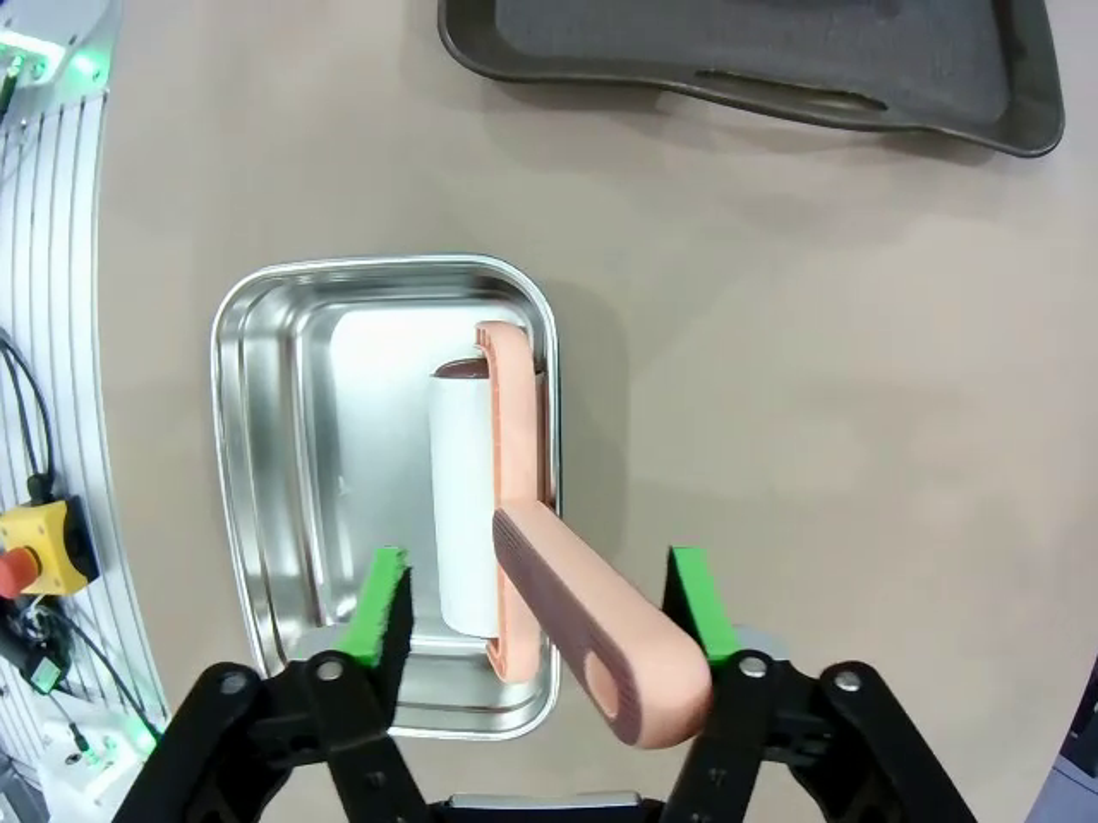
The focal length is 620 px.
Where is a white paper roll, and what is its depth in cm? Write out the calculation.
Position in the image: (464, 475)
Edges: (457, 362), (470, 635)
Size in the image = √((470 − 457)² + (635 − 362)²) = 273 px
Physical size ≈ 10.4 cm
Distance from the camera = focal length × physical size ÷ size in the image = 620 × 10.4 ÷ 273 = 23.6 cm
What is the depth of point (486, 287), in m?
0.238
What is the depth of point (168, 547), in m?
0.283
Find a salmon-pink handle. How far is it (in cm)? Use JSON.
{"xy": [642, 669], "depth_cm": 10.1}
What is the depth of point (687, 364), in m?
0.253
